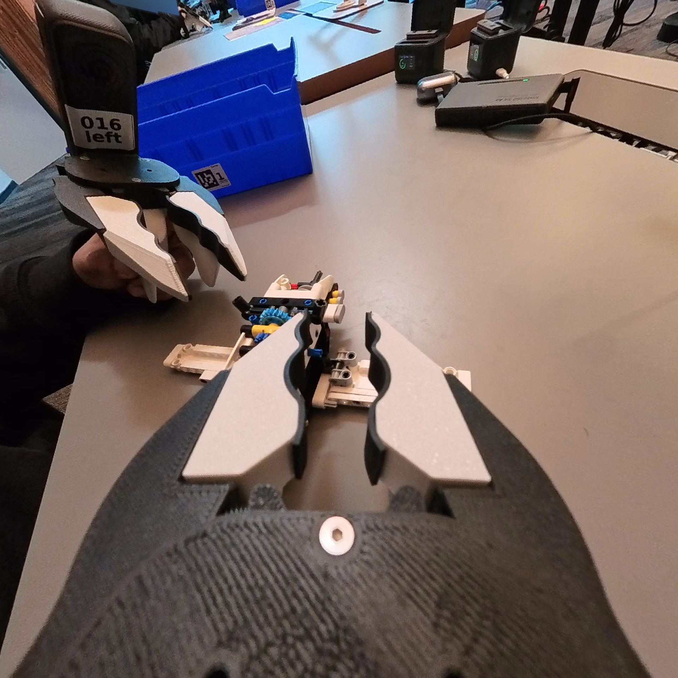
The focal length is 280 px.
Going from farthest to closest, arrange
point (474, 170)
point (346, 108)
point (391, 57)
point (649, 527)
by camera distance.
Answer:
point (391, 57) → point (346, 108) → point (474, 170) → point (649, 527)

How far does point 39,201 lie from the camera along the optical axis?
109.05 inches

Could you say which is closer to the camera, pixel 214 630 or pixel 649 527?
pixel 214 630

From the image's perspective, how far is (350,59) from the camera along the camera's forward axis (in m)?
0.559

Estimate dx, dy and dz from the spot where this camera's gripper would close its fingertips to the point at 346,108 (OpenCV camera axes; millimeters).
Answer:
(13, -387, 343)

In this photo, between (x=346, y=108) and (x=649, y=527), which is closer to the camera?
(x=649, y=527)

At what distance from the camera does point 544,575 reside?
4.8cm

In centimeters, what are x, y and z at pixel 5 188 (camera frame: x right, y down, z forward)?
(-357.6, -161.3, 305.3)

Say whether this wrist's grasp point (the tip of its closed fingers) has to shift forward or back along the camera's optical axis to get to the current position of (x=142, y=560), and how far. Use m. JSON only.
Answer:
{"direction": "back", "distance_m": 0.103}

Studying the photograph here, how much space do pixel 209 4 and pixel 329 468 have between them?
2.627 metres

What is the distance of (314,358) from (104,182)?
19.0cm

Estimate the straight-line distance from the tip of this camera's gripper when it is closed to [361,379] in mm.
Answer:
61

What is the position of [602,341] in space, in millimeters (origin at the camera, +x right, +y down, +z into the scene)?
(169, 1, 182)

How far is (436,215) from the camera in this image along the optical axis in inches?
11.24

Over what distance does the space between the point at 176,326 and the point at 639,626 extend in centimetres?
34.5

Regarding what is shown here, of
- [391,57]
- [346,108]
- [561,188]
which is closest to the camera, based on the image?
[561,188]

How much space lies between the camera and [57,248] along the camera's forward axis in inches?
83.27

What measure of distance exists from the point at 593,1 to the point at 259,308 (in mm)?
2603

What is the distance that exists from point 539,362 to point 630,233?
0.147 metres

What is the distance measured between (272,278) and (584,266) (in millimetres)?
262

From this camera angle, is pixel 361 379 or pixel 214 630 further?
pixel 361 379

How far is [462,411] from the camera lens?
0.259ft

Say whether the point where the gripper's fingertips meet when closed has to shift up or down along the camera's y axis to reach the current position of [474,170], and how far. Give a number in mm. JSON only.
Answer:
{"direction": "up", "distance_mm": 173}

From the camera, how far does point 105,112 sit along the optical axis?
0.203 metres

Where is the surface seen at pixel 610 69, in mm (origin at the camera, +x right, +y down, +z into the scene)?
(360, -358, 377)

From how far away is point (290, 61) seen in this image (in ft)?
1.432

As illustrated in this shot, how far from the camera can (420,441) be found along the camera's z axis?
71 mm
